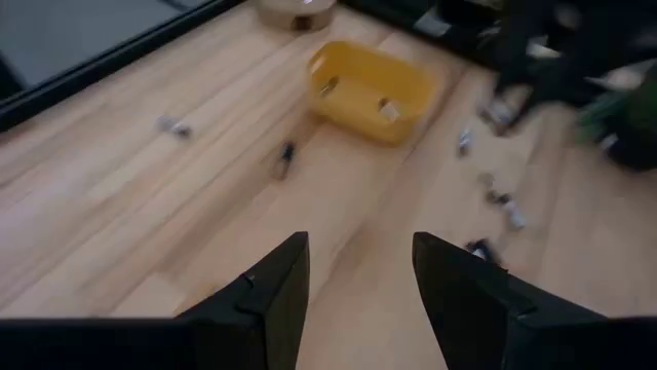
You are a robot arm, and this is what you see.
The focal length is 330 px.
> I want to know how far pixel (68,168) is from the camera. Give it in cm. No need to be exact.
Around 35 cm.
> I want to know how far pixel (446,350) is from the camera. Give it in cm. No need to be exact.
Around 8 cm.
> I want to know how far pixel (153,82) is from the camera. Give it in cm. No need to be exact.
Around 44 cm.
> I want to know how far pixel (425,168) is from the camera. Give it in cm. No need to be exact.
Around 41 cm.
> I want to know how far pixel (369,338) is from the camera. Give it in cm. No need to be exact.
Around 29 cm.
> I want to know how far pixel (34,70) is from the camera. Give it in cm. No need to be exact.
Around 158 cm.
